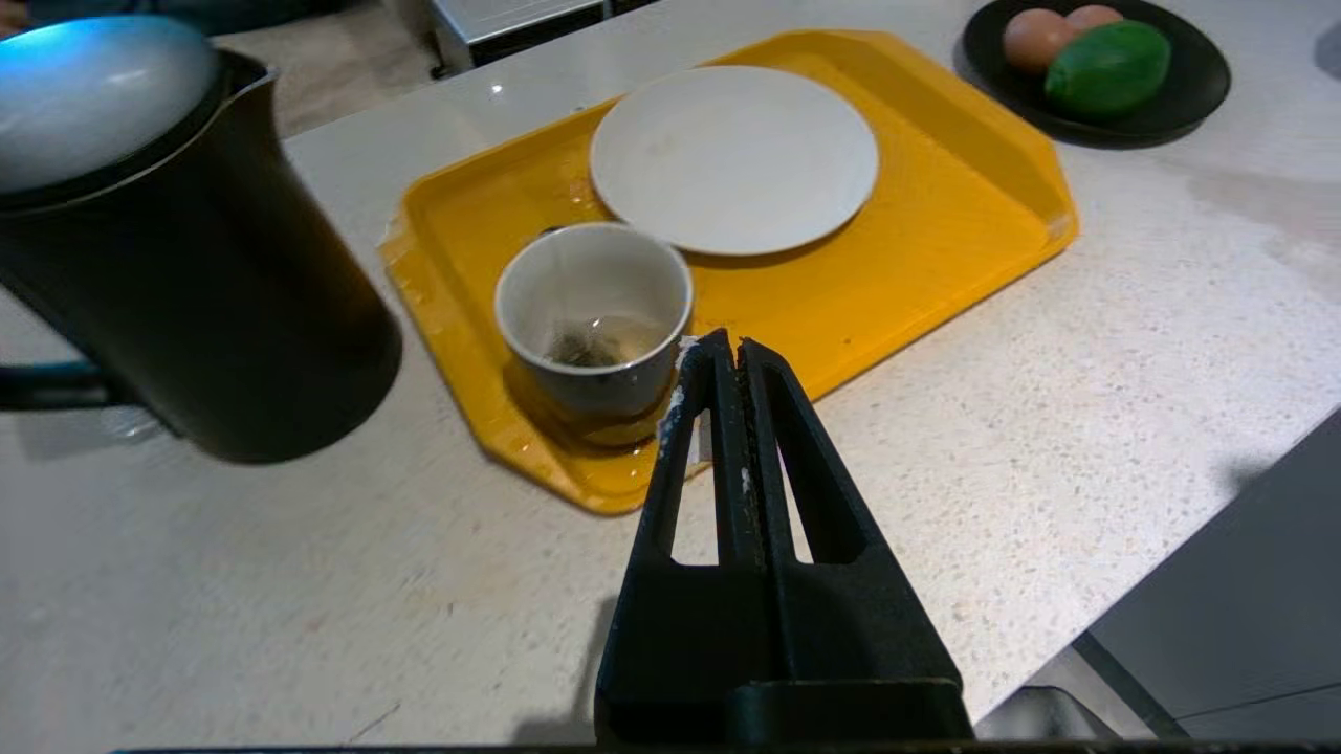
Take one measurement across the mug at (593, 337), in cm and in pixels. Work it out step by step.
Real size ~ 9.7 cm
Endpoints: (593, 223), (593, 421)
Apparent size = 421 - 223 = 198 px
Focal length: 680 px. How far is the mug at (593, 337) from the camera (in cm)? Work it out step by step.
Depth = focal length * real size / apparent size = 680 * 9.7 / 198 = 33.3 cm
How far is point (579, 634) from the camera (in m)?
0.322
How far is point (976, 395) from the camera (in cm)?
39.2
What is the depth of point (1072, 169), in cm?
50.0
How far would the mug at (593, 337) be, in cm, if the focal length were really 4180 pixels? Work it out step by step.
Depth = focal length * real size / apparent size = 4180 * 9.7 / 198 = 204.8 cm
